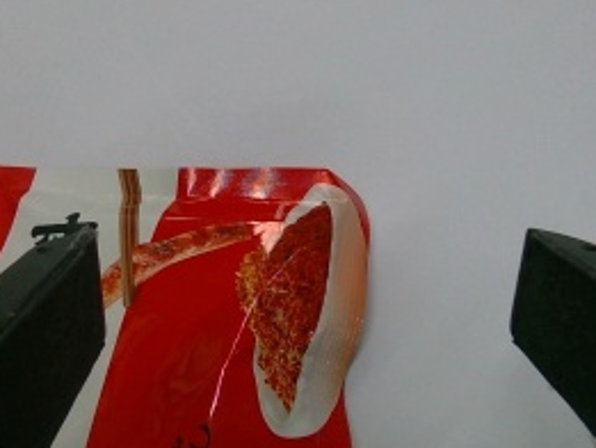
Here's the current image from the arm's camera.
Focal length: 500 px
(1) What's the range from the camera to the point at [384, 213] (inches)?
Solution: 6.5 in
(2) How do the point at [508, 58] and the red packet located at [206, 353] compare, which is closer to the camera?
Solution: the red packet located at [206, 353]
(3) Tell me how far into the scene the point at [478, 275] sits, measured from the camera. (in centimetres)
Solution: 15.2 cm
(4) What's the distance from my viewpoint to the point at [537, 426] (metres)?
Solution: 0.130 m
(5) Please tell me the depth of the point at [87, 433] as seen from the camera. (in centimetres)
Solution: 11.5 cm
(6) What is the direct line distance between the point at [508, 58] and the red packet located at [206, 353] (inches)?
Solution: 6.4 in
